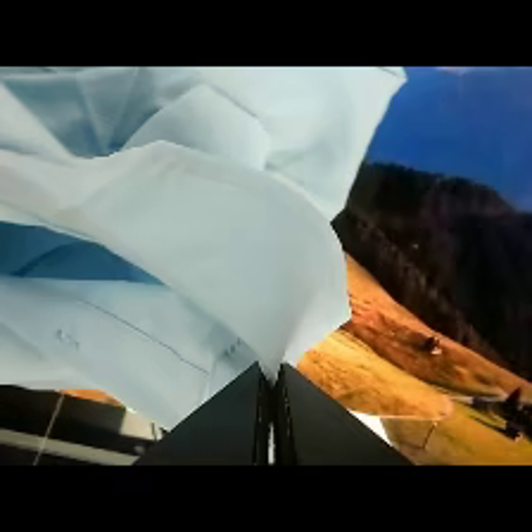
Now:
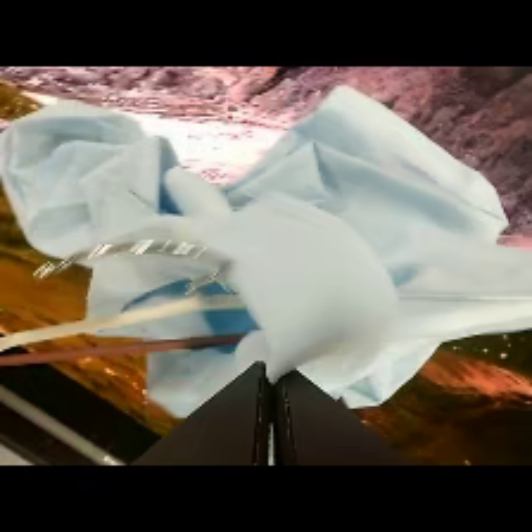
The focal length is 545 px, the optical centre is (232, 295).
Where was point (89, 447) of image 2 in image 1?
out of view
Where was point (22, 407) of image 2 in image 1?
out of view
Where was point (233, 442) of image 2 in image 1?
on the gripper
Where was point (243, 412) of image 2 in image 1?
on the gripper
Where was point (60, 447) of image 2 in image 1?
out of view
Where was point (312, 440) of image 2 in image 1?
on the gripper
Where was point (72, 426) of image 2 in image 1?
out of view
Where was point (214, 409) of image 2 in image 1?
on the gripper
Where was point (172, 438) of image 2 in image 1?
on the gripper
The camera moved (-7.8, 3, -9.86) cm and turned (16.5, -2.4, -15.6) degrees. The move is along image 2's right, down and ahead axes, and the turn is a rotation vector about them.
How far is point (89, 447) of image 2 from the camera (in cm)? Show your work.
Match in image 1: out of view, so can't triangulate
Depth by eye ≈ 50.9 cm
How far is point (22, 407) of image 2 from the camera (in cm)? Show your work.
Match in image 1: out of view, so can't triangulate
Depth by eye ≈ 50.3 cm
